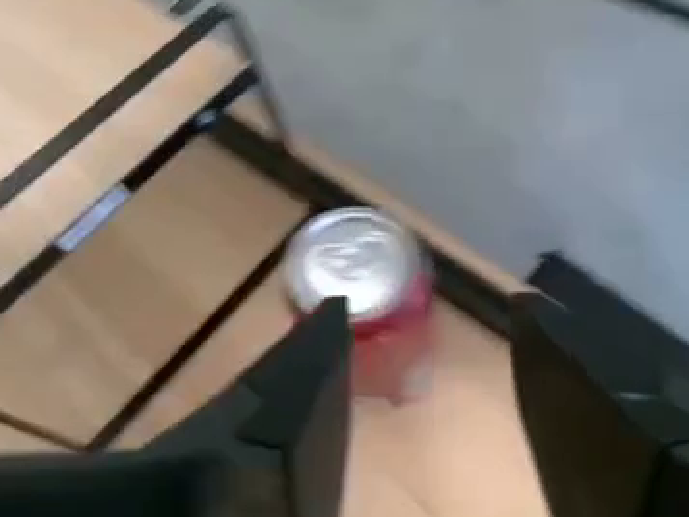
Can you tell me whether point (670, 230) or point (182, 311) is closer to the camera? Format: JSON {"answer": "point (182, 311)"}
How far away from the viewer does point (645, 245) sit (cm)? Format: JSON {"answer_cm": 125.5}
Estimate how far from the lens point (620, 278) is. Give it in cm. Format: JSON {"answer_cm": 123.0}
Distance from camera to point (618, 483): does it exceed 10 cm? Format: JSON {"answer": false}
How much distance lies between point (620, 278) and point (645, 245), point to point (cm)? Format: JSON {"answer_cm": 9.5}
From the camera's point of view, is point (70, 174) or point (566, 359) farther away? Format: JSON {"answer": "point (70, 174)"}
Any idea how far point (70, 174) is from point (566, 359) (cm)? Format: JSON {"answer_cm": 25.8}
